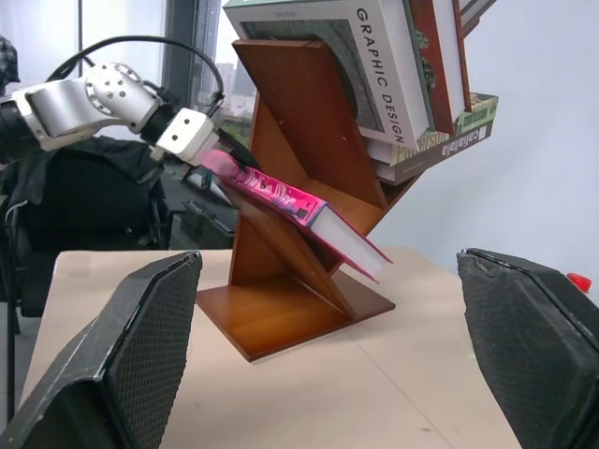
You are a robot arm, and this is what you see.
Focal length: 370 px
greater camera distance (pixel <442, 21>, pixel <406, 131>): Pixel <406, 131>.
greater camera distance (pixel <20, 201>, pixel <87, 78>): Pixel <20, 201>.
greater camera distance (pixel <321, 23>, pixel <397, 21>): Pixel <321, 23>.
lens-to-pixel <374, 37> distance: 12 inches.
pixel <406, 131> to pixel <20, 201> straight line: 46 inches.
